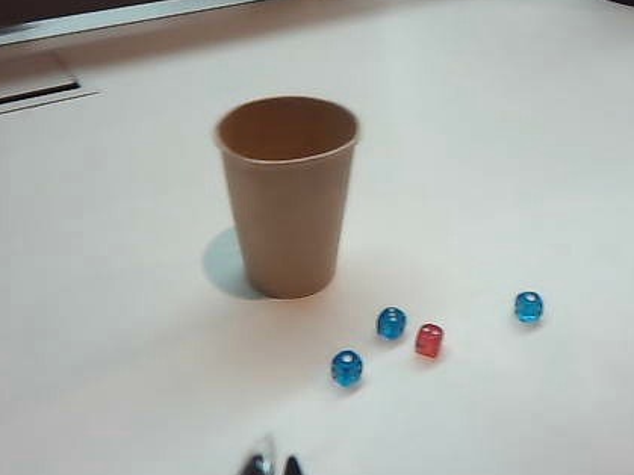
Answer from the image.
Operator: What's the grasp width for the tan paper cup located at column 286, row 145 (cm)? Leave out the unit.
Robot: 5.8
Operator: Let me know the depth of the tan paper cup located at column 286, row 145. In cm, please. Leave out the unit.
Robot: 39.1
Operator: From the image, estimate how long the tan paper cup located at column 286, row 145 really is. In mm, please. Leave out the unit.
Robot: 110
